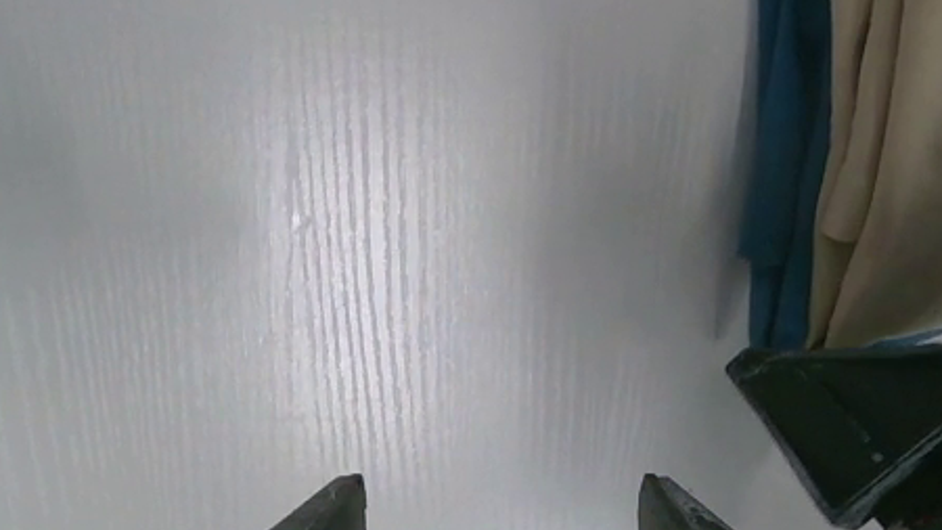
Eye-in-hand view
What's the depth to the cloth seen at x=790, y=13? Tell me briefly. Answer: Close to 26.0 centimeters.
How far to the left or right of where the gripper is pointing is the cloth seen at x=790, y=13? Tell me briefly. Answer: It comes to 9.1 centimeters right.
